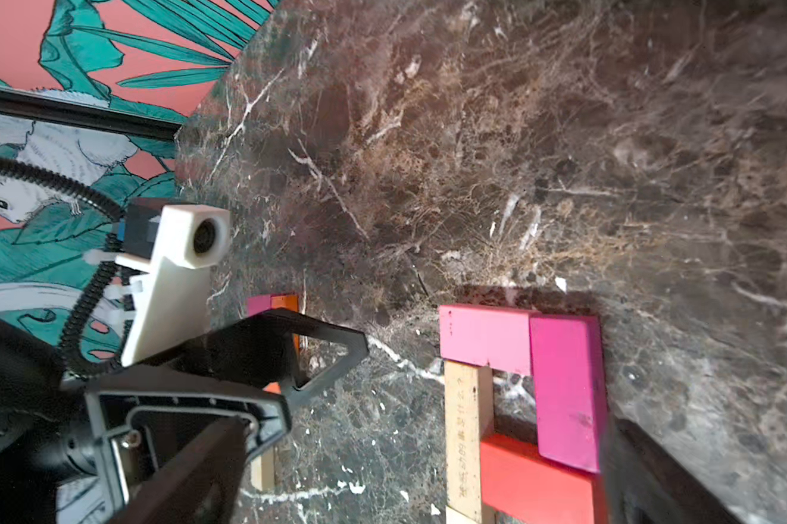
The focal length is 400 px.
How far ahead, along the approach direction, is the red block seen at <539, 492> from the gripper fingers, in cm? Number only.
5.1
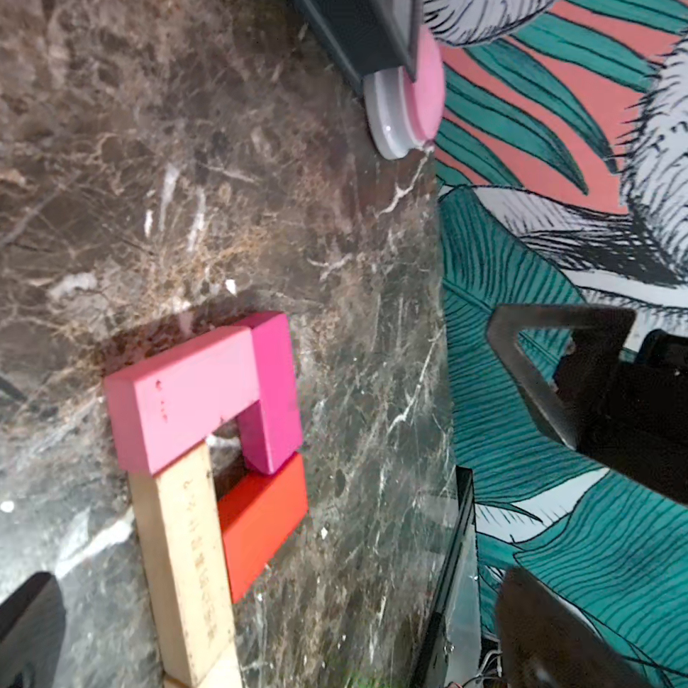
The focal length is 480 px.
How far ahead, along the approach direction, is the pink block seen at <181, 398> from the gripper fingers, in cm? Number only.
6.6
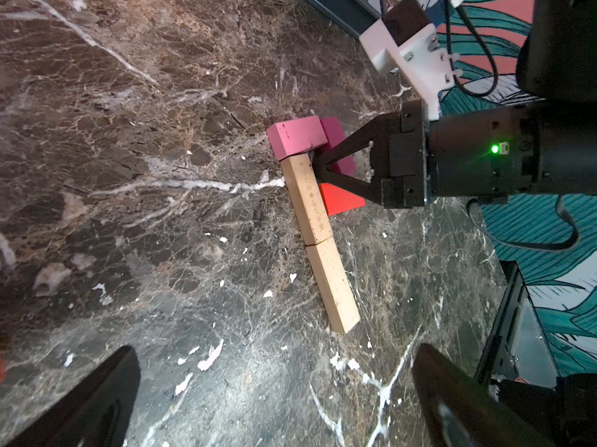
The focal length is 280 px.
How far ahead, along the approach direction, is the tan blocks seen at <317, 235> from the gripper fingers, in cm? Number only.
14.5
